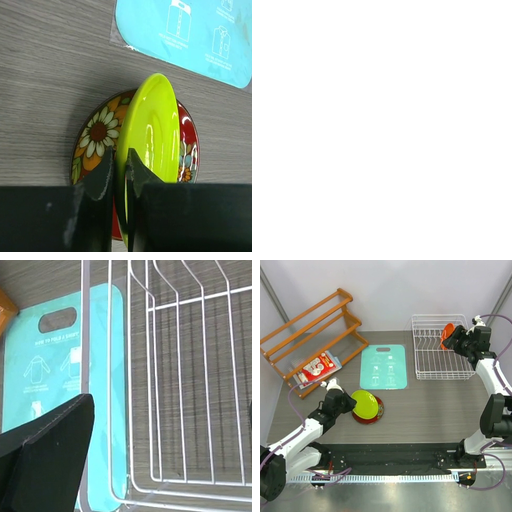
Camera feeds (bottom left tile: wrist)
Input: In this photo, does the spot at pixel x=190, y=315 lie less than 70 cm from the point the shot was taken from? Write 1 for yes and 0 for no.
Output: 1
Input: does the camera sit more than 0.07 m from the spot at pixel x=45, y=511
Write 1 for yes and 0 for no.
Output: 1
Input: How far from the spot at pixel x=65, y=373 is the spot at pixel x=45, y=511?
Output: 39.4 cm
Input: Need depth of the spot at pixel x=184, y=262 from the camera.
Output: 37.9 cm
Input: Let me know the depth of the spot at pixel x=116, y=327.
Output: 43.9 cm
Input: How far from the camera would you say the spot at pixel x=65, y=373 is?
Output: 49.0 cm
